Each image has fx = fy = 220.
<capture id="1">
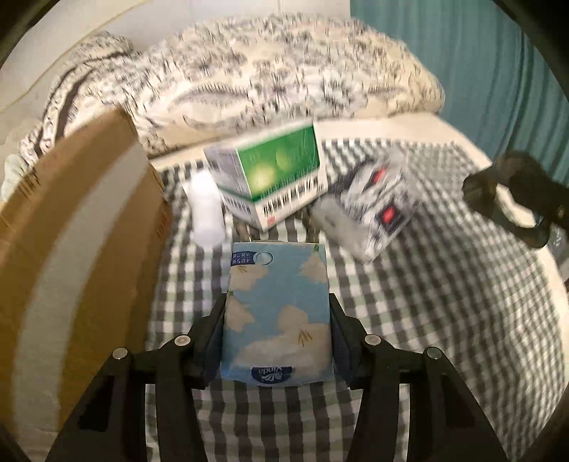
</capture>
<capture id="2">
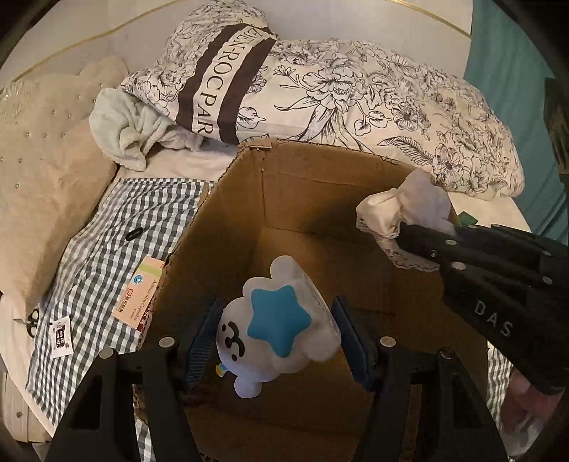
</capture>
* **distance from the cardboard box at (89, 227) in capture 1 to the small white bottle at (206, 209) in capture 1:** 0.12 meters
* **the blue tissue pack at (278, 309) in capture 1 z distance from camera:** 0.10 meters
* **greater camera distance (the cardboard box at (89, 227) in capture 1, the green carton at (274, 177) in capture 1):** the green carton
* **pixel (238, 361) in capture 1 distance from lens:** 0.08 meters
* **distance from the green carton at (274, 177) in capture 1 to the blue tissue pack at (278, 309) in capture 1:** 0.11 meters
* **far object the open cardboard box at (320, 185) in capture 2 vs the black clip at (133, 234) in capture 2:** the black clip
